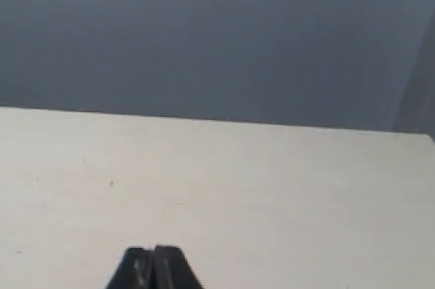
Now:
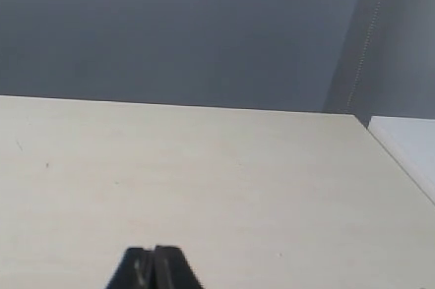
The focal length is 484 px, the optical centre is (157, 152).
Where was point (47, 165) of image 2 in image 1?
[111, 185]
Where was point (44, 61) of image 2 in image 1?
[108, 78]
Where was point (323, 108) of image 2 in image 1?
[393, 125]
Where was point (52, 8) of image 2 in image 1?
[117, 27]
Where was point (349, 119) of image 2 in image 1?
[423, 139]
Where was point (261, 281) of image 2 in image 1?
out of view
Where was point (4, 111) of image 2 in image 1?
[70, 130]
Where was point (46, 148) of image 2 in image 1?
[110, 168]
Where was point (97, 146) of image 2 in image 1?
[159, 167]
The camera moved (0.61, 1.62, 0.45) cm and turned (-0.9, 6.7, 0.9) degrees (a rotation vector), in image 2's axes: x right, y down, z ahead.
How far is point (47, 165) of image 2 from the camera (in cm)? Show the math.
In image 1: (111, 185)
Lens distortion: small
Corrected for the turn = (111, 185) rotated by (0.9, -6.7, -0.9) degrees = (54, 179)
Parallax in y = 179 − 165 = 14 px
Pixels from centre = 179 − 152 = 27 px
Depth = (focal length × move down − pixels from centre × move ahead) / parallax = (484 × 1.62 − 27 × 0.45) / 14 = (784.08 − 12.15) / 14 = 771.93 / 14 = 55.1 cm
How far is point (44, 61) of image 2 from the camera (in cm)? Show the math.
In image 1: (108, 78)
Lens distortion: small
Corrected for the turn = (108, 78) rotated by (0.9, -6.7, -0.9) degrees = (48, 70)
Parallax in y = 70 − 61 = 9 px, too small to triangulate
Depth by eye ≈ 98.0 cm
